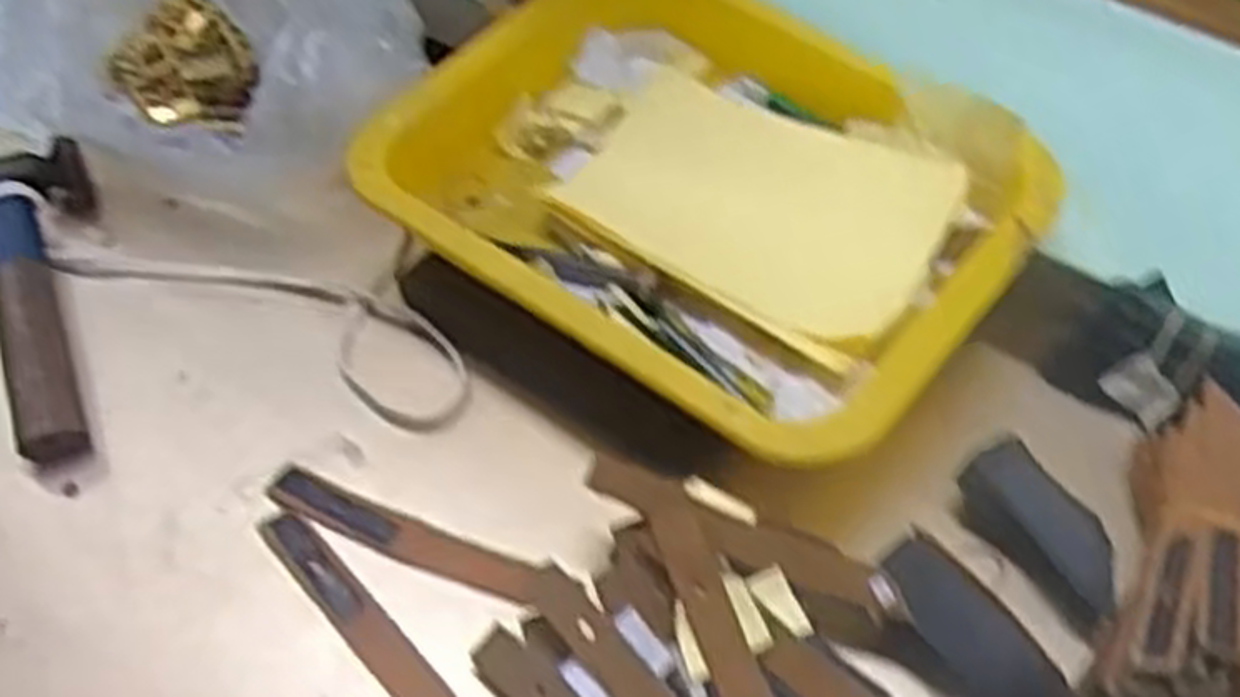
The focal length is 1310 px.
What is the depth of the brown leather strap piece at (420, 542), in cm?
49.4
